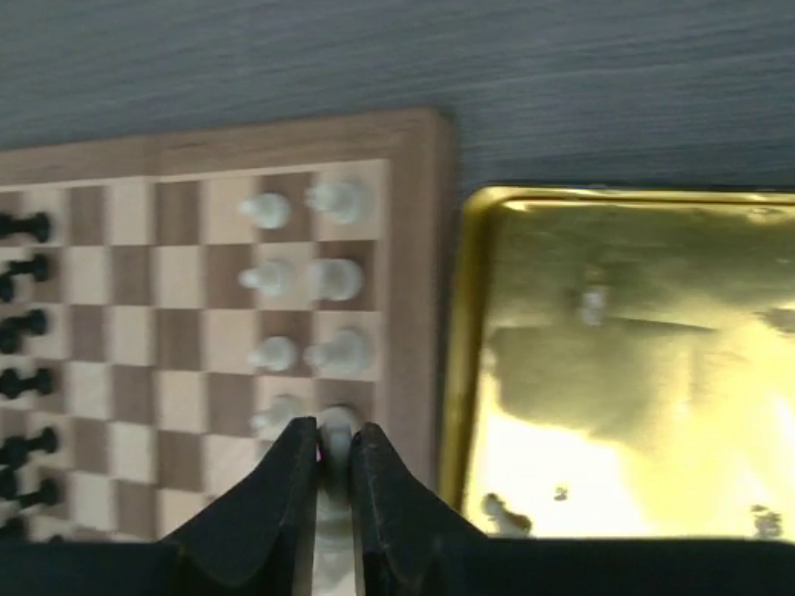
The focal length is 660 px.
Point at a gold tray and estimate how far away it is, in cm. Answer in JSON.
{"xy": [723, 349], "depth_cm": 25.4}
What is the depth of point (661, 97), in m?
0.258
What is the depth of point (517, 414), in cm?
28.8
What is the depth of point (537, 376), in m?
0.283
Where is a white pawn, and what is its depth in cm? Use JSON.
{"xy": [332, 272], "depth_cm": 28.7}
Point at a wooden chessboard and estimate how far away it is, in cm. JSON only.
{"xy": [156, 329], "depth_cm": 33.3}
